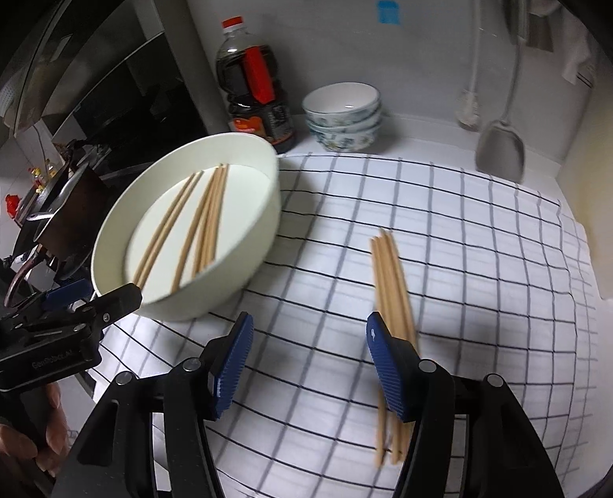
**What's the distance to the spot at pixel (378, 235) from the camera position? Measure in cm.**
The depth is 27.5 centimetres.

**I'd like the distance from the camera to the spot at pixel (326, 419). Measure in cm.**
Its depth is about 17.5 centimetres.

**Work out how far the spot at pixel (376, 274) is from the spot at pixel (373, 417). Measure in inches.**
About 5.6 inches apart.

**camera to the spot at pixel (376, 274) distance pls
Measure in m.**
Maybe 0.244 metres.

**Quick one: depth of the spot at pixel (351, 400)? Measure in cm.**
18.1 centimetres, roughly.

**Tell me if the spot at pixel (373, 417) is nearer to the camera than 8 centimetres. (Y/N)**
N.

